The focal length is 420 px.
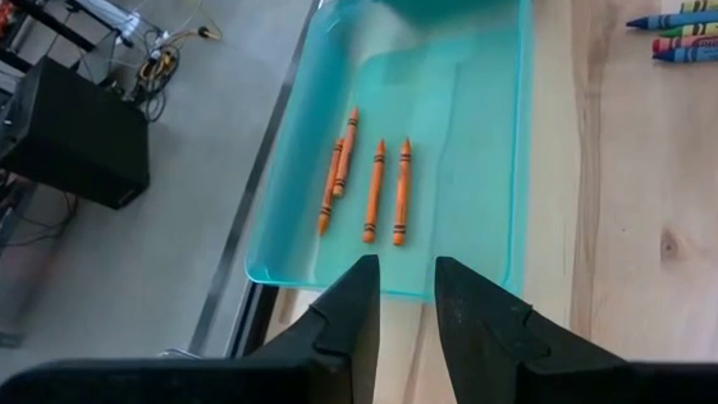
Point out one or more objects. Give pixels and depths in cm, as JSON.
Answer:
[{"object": "teal tray", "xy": [495, 136], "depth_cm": 30.7}]

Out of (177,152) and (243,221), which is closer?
(243,221)

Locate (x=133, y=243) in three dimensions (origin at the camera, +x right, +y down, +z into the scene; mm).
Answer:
(-1119, 207, 2083)

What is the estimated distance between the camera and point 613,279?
9.14 inches

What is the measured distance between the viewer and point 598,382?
41 millimetres

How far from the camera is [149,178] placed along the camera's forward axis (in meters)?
2.245

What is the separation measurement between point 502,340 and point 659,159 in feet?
0.804

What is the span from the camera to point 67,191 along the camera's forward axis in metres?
2.041

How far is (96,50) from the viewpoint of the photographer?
305.8cm

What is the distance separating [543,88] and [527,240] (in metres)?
0.117

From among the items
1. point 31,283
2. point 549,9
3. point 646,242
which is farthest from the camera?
point 31,283

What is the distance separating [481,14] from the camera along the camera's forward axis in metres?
0.344

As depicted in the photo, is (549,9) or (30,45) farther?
(30,45)

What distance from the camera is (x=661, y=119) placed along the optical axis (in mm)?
251

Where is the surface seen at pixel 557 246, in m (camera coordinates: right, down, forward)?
(0.124, 0.028, 0.255)

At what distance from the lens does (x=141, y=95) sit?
2.603 m

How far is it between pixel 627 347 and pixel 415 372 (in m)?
0.126

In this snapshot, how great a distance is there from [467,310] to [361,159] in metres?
0.295
